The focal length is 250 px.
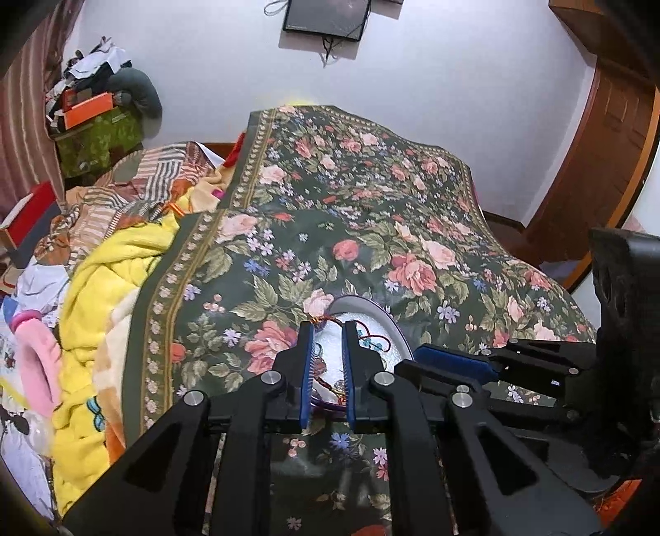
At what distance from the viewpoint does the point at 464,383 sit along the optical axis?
10.6 centimetres

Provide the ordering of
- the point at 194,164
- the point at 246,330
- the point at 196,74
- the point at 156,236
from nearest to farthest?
1. the point at 246,330
2. the point at 156,236
3. the point at 194,164
4. the point at 196,74

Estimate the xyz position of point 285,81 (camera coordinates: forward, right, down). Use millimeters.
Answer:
(1097, -249, -1002)

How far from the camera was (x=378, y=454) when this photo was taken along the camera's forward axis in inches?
5.70

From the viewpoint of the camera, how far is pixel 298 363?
0.09 metres

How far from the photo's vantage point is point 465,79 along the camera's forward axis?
1.07 metres

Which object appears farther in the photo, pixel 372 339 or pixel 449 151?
pixel 449 151

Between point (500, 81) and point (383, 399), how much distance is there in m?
1.92

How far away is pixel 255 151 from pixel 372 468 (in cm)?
57.3

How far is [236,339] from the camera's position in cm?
18.8

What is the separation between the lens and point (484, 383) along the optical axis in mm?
121

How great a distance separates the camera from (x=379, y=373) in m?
0.08

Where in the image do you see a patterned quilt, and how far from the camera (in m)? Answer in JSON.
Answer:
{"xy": [157, 177], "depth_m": 0.655}

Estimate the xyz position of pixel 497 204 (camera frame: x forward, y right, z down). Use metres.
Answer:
(1.803, 1.431, -0.527)

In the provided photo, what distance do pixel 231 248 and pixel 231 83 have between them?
4.424 feet

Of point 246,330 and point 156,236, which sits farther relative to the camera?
point 156,236

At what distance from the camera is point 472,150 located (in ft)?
4.75

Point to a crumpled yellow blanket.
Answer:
(103, 289)

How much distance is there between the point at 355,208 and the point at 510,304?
0.884 feet
